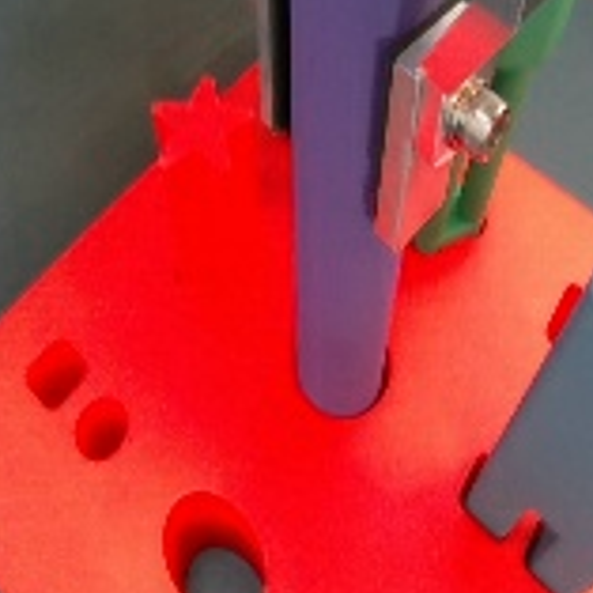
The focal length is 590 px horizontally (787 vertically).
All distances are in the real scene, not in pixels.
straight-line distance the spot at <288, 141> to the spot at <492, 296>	10.2 centimetres
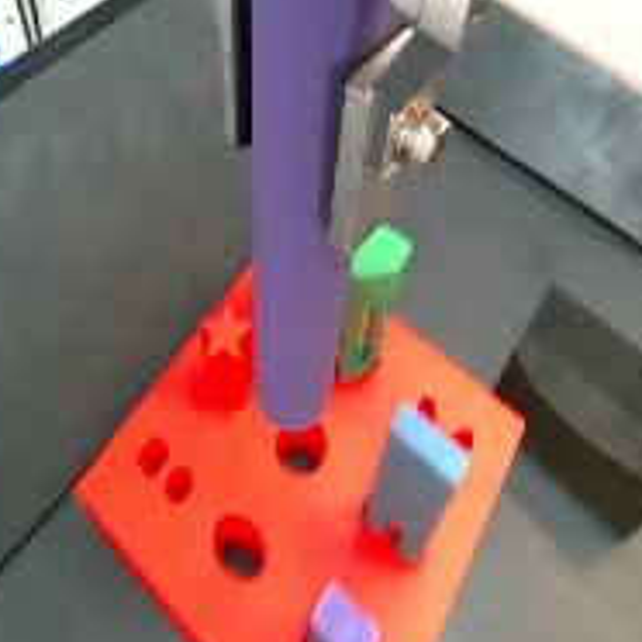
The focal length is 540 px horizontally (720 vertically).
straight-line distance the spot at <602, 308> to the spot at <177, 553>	41.4 centimetres
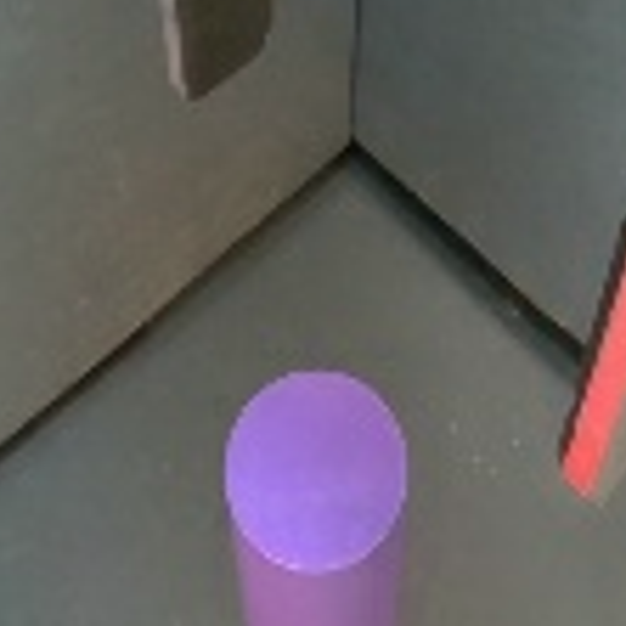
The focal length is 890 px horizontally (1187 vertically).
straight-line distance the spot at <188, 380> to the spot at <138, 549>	6.0 centimetres
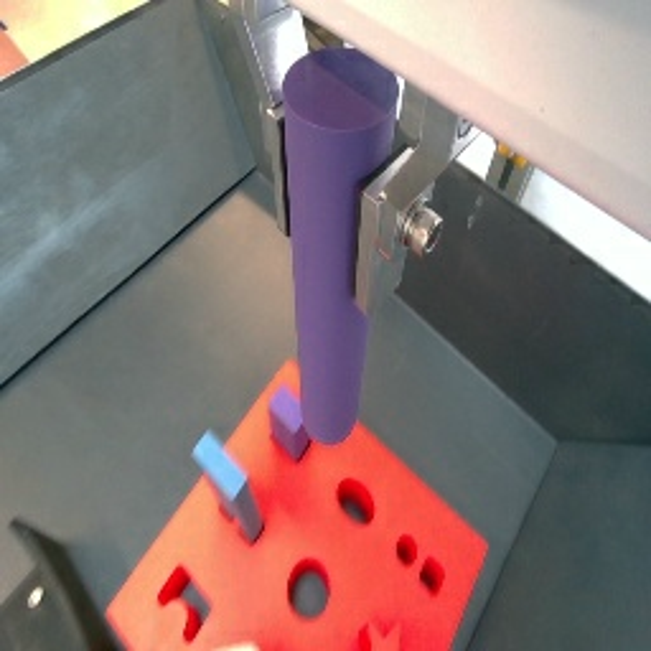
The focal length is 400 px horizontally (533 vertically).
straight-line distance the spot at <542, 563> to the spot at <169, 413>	39.1 centimetres
